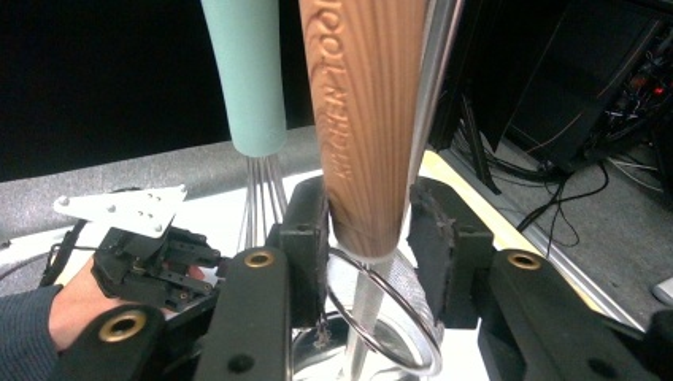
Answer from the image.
**Question:** I'm wondering how far the point at (x=502, y=78) is from the point at (x=494, y=43). Measure in meters.
**Answer:** About 0.133 m

**Question:** Guess how far the point at (x=600, y=216) is from the lens. Measure in meters.
**Answer:** About 1.373 m

**Question:** How far away does the point at (x=69, y=202) sit from the point where this was shot (meters)?
**Answer:** About 0.240 m

**Question:** Range to the point at (x=502, y=78) (meters)?
**Answer:** About 1.302 m

**Question:** What is the Euclidean distance between the point at (x=600, y=216) and the point at (x=189, y=57) (meters)?
**Answer:** About 1.640 m

**Question:** quick check: the point at (x=494, y=43) or the point at (x=186, y=34) closer to cam?
**Answer:** The point at (x=186, y=34)

